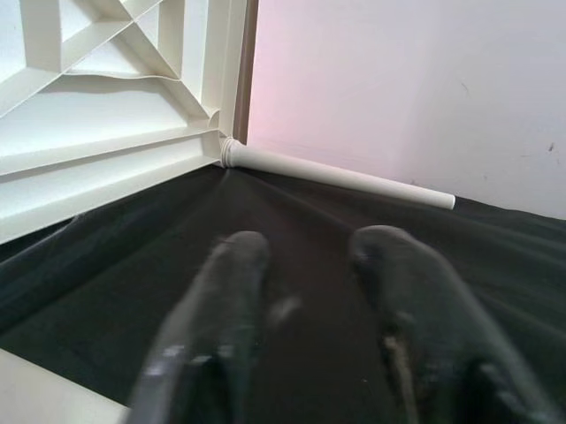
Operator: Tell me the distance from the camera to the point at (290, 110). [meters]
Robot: 0.707
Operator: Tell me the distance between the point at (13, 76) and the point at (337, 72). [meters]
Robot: 0.536
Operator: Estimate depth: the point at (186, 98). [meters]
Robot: 0.467
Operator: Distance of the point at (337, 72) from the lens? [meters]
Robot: 0.671
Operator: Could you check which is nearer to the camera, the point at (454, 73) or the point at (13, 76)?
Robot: point at (13, 76)
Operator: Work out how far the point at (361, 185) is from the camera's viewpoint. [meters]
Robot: 0.583
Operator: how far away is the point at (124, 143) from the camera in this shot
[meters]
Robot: 0.366
